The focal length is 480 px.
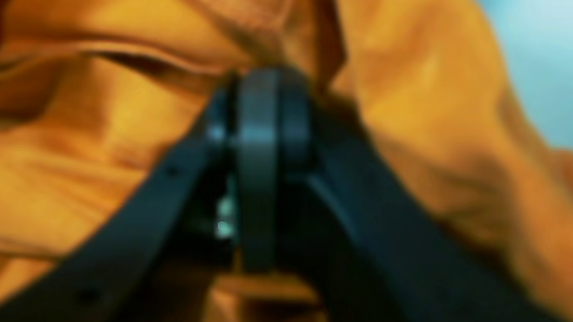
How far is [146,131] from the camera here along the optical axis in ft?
0.412

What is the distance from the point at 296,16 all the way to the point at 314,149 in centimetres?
3.5

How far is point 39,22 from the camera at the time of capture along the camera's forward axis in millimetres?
128

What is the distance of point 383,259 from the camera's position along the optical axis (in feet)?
0.216

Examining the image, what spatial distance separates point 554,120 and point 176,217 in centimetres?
8.7

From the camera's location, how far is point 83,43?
0.412 ft

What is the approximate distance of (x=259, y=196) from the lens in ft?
0.302

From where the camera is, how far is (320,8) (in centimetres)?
10.8

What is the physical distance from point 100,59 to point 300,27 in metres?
0.058

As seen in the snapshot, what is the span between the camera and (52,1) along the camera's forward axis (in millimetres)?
126

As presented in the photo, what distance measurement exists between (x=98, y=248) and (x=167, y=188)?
0.017 meters

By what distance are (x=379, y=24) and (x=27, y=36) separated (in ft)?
0.323

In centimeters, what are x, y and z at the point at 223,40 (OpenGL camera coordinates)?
(-1.6, 3.0, -11.7)

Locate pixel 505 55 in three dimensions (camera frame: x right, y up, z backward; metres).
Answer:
(0.050, 0.024, -0.110)

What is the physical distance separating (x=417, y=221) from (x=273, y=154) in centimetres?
2.9

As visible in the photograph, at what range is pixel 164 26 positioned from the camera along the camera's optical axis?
119 mm

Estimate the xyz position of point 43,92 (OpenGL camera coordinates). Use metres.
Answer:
(-0.071, 0.020, -0.134)

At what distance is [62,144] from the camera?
13.6 centimetres
